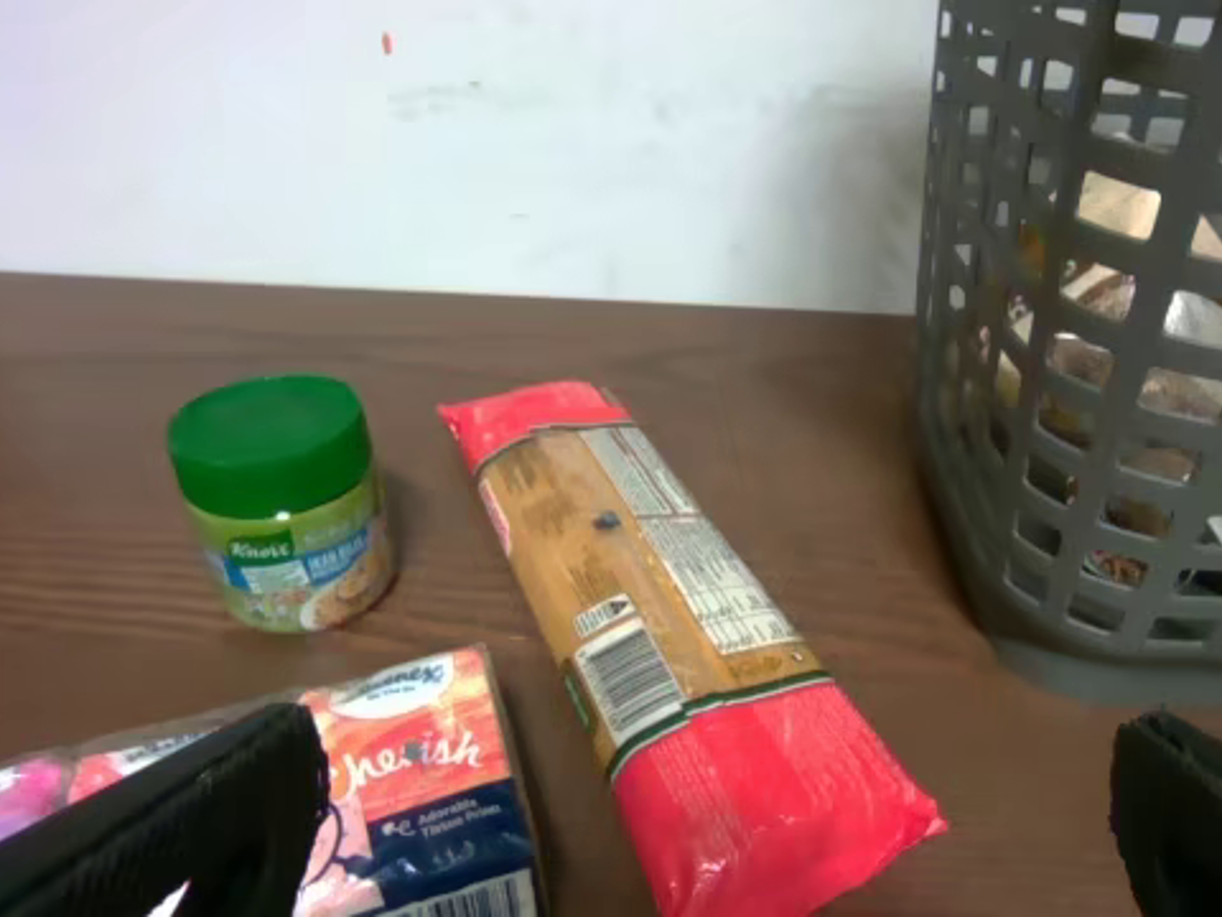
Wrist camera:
Suppose the image is mirrored across its vertical midline. Is the long multicoloured tissue pack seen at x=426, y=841 then right or left of centre?
right

Would pulling the long multicoloured tissue pack toward the red pasta packet seen at x=772, y=803 mean dragging it to the left in the image?
no

